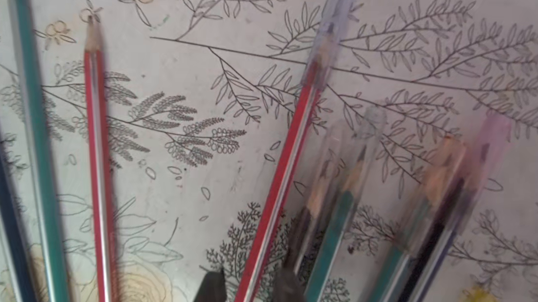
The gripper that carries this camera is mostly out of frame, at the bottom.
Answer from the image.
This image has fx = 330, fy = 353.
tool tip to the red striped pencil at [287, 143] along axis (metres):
0.05
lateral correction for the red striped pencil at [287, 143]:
right
